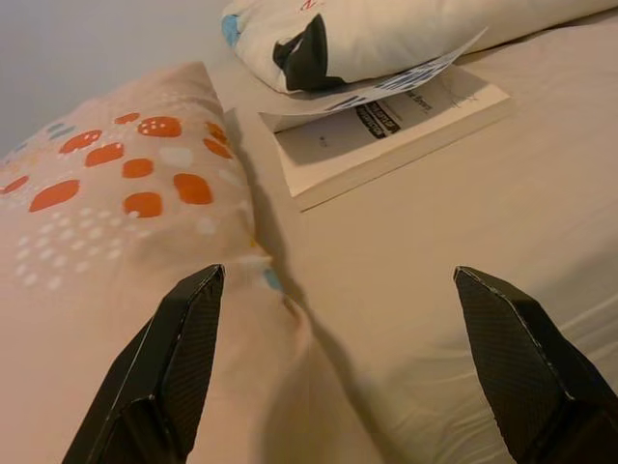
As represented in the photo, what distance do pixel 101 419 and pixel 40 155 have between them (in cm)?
30.3

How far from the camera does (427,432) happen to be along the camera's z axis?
8.24 inches

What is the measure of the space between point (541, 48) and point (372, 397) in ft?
1.10

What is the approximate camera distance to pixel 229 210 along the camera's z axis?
9.80 inches

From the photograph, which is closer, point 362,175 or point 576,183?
point 576,183

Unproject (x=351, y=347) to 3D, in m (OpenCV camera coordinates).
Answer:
(0.028, 0.078, 0.250)

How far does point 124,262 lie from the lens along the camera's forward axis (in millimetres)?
195

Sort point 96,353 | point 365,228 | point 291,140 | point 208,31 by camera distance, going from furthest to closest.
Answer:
point 208,31 → point 291,140 → point 365,228 → point 96,353

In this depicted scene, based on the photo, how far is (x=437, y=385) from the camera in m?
0.22

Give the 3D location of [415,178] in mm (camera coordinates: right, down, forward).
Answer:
(87, -38, 317)

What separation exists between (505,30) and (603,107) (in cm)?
14.1

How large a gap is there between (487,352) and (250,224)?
0.19 m

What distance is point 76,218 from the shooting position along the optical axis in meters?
0.22

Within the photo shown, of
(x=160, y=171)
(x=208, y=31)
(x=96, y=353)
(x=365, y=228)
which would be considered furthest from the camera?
(x=208, y=31)

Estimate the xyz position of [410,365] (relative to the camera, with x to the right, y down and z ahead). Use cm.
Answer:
(6.0, 8.3, 23.0)

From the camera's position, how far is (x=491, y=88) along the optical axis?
0.34 meters

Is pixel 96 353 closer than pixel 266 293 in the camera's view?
Yes

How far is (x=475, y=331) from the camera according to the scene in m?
0.10

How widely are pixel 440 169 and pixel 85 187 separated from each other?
0.25 meters

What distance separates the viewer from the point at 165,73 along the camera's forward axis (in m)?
0.41

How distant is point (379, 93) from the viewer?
36.6cm

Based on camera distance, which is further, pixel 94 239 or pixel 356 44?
pixel 356 44

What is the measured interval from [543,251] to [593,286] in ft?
0.11
